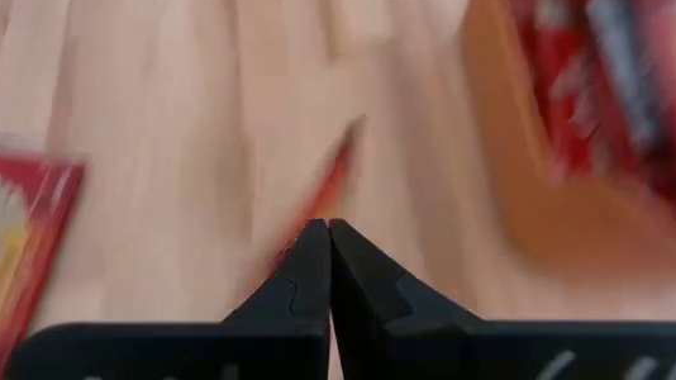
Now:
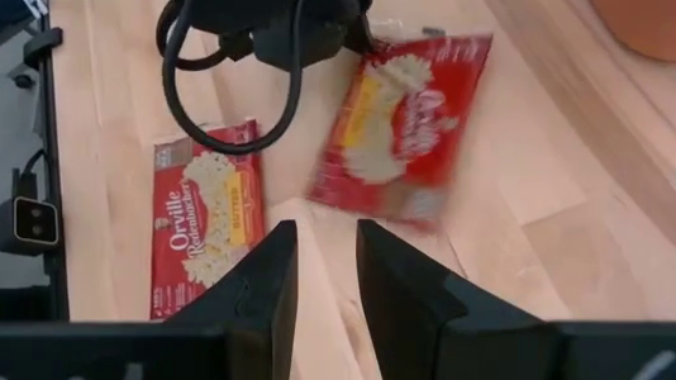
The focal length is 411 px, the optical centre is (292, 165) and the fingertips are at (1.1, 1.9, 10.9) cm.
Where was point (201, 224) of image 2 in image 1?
out of view
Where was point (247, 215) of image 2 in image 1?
[15, 290]
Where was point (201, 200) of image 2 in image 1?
out of view
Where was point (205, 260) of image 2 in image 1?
out of view
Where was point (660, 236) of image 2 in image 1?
out of view
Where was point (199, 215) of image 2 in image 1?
out of view
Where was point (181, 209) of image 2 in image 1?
out of view
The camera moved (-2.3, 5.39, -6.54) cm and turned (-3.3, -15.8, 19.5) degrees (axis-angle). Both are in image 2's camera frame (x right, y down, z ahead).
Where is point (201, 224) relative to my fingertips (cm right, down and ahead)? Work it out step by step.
Same point in image 1: out of view, so can't triangulate
Estimated depth: about 34.1 cm
Right of the camera = (x - centre x) * depth / focal length = (201 - 292) * 34.1 / 411 = -7.6 cm
Down from the camera = (y - centre y) * depth / focal length = (224 - 165) * 34.1 / 411 = 4.9 cm
From the fingertips = (right, down, depth) - fingertips = (-7.6, 4.9, 34.1) - (1.1, 1.9, 10.9) = (-8.7, 3.0, 23.2) cm
If I closed now, would that point be between the fingertips? no
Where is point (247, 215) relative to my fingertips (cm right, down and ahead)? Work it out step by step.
Same point in image 1: (15, 290)
Lens distortion: small
Without the rotation = (15, 290) rotated by (3.3, 15.8, -19.5) degrees = (202, 308)
Shift in y = 308 - 215 = 93 px
Pixels from centre = 308 - 165 = 143 px
Depth = (focal length * move down - pixels from centre * move ahead) / shift = (411 * 5.39 - 143 * (-6.54)) / 93 = (2215.29 - (-935.22)) / 93 = 3150.51 / 93 = 33.9 cm
Right of the camera = (x - centre x) * depth / focal length = (247 - 292) * 33.9 / 411 = -3.7 cm
Down from the camera = (y - centre y) * depth / focal length = (215 - 165) * 33.9 / 411 = 4.1 cm
From the fingertips = (right, down, depth) - fingertips = (-3.7, 4.1, 33.9) - (1.1, 1.9, 10.9) = (-4.8, 2.2, 23.0) cm
If I closed now, would that point be between the fingertips? no
